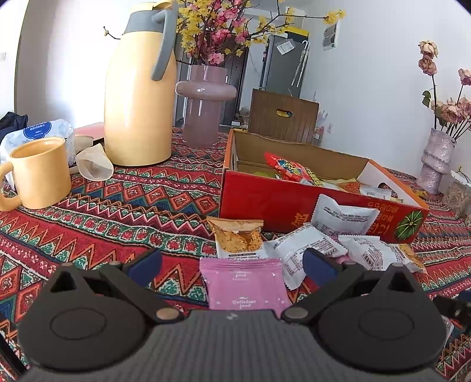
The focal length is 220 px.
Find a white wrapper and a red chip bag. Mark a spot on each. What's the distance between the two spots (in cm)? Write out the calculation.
White wrapper: at (332, 219), depth ≈ 22.8 cm
Red chip bag: at (293, 171), depth ≈ 32.2 cm
Difference in the image plane ≈ 6.6 cm
Depth difference = 32.2 - 22.8 = 9.4 cm
Total distance = sqrt(difference in the image plane^2 + depth difference^2) = sqrt(6.6^2 + 9.4^2) = 11.5 cm
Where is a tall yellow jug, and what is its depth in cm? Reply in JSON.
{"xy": [141, 76], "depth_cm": 29.3}
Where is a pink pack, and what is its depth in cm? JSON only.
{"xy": [247, 284], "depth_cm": 15.9}
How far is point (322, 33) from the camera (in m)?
1.943
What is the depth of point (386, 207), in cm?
23.4
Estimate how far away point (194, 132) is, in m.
0.501
